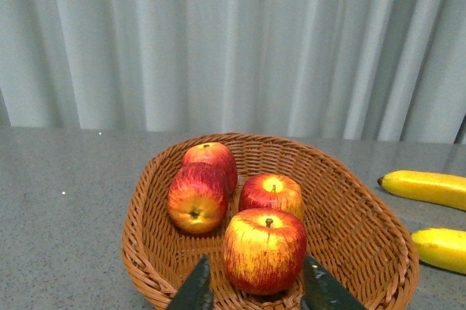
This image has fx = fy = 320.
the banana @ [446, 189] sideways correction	right: 29 centimeters
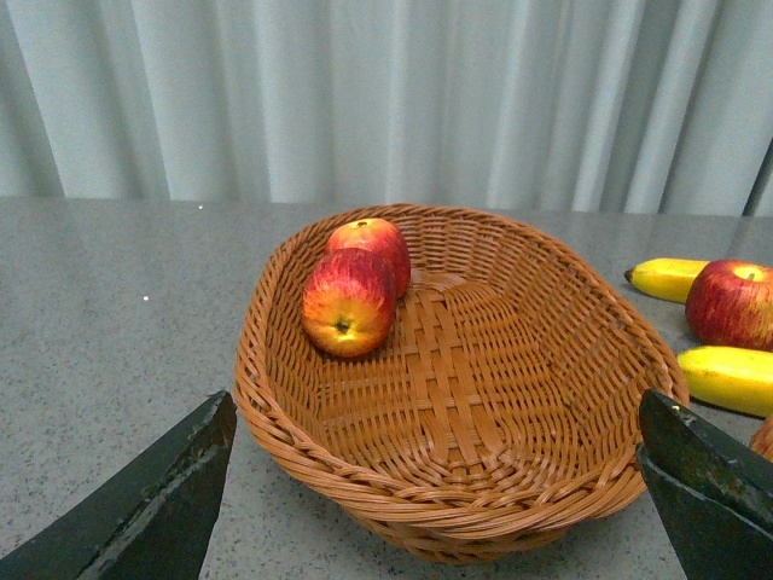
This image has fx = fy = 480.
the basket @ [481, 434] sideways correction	right: 5 centimeters
